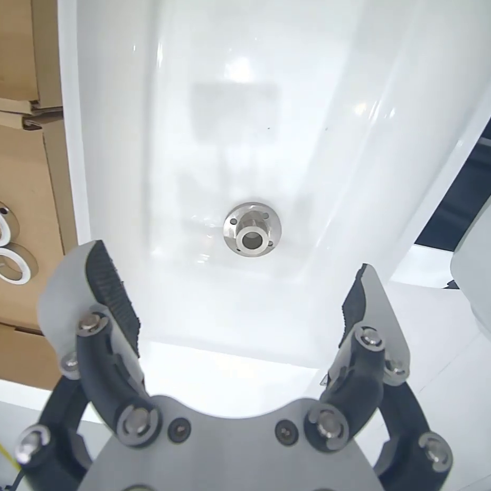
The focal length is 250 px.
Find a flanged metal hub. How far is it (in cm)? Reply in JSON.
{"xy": [251, 228], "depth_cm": 22.4}
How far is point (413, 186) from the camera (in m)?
0.221
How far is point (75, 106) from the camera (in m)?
0.191
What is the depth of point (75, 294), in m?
0.087
